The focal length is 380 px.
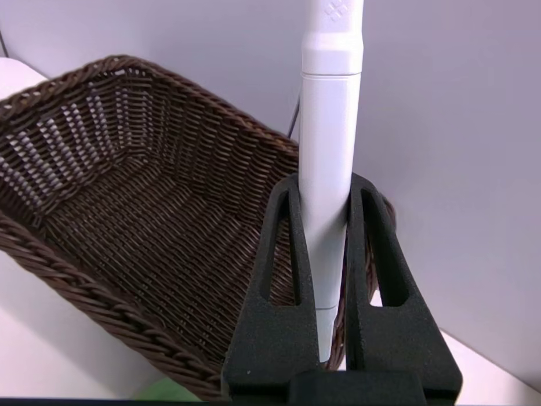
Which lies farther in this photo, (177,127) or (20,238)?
(177,127)

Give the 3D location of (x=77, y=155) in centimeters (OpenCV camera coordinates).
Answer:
(-17.2, -4.2, 34.2)

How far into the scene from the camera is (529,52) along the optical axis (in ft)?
0.66

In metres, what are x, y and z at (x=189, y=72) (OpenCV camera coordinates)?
(-0.074, -0.119, 0.345)

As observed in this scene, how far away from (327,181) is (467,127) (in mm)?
179

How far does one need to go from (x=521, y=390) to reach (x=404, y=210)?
206 millimetres

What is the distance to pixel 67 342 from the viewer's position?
284 mm

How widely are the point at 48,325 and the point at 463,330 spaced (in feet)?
1.16

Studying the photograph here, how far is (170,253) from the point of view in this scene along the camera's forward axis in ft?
1.11

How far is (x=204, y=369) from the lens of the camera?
0.19m

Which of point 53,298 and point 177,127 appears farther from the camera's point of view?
point 177,127

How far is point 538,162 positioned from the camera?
228 millimetres

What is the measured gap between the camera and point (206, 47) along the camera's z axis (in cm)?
31.9

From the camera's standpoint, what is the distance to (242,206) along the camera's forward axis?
0.37 m

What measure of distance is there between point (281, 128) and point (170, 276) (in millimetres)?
159

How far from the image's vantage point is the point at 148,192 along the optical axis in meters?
0.37

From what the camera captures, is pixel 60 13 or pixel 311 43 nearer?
pixel 311 43

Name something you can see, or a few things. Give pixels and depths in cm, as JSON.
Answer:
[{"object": "long white plastic marker pen", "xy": [329, 126], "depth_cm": 10.0}, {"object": "dark brown woven wicker basket", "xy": [104, 207], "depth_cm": 35.1}]
